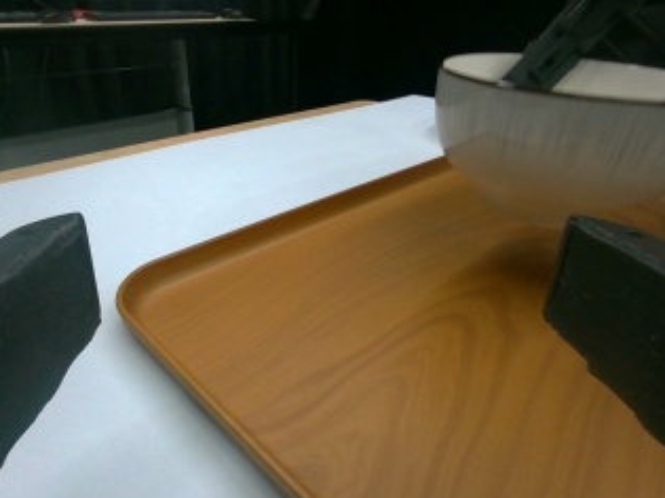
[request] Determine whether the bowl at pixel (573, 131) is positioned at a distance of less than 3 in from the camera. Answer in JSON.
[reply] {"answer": false}
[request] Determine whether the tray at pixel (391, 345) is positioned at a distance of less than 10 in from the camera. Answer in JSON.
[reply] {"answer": true}
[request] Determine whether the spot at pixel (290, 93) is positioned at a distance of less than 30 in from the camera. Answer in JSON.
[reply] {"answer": false}
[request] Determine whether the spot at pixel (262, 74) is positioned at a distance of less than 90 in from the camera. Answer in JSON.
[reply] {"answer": true}
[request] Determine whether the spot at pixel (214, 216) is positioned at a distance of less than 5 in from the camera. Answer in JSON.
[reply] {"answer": false}
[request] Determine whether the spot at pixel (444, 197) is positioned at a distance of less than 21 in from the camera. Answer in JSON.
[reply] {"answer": true}
